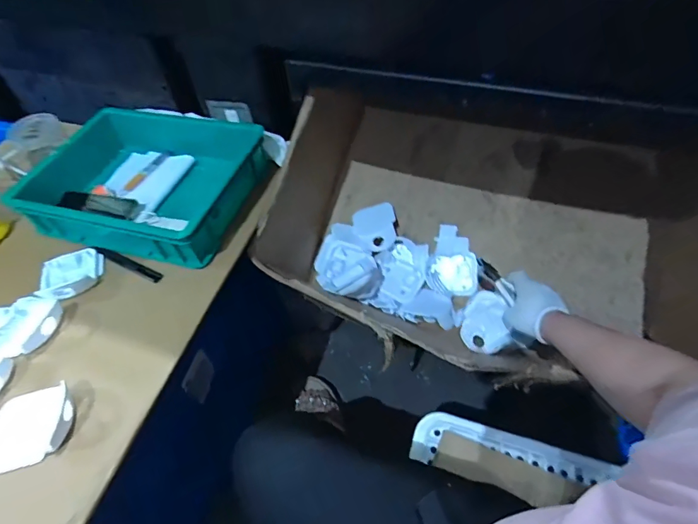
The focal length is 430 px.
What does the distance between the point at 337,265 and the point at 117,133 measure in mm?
485

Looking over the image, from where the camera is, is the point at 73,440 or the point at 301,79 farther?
the point at 301,79

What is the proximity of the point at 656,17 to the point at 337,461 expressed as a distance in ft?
2.420

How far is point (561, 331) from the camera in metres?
0.552

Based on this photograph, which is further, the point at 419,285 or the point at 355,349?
the point at 355,349

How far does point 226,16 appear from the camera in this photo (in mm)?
702

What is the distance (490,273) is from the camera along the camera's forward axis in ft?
2.328

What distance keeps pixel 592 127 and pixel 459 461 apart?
573mm

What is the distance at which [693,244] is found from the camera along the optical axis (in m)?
0.797

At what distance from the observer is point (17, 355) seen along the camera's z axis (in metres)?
0.562

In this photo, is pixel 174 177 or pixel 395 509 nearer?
pixel 395 509

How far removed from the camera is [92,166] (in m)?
0.791

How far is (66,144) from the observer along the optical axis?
748 mm

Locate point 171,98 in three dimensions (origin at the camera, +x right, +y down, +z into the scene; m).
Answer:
(-0.354, -0.326, 0.854)

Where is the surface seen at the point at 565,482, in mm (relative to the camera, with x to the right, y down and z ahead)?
(304, 310, 600)

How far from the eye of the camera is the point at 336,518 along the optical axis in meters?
0.516

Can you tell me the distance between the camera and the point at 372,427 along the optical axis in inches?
39.46

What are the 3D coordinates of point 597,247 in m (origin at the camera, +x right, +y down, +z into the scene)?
(0.463, -0.026, 0.794)

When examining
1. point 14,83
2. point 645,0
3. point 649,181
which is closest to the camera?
point 645,0

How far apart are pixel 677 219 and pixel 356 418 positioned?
0.775 meters

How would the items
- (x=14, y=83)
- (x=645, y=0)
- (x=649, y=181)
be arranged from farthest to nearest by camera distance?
(x=14, y=83)
(x=649, y=181)
(x=645, y=0)

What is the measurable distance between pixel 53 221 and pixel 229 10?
441mm

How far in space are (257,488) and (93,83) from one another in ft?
2.957
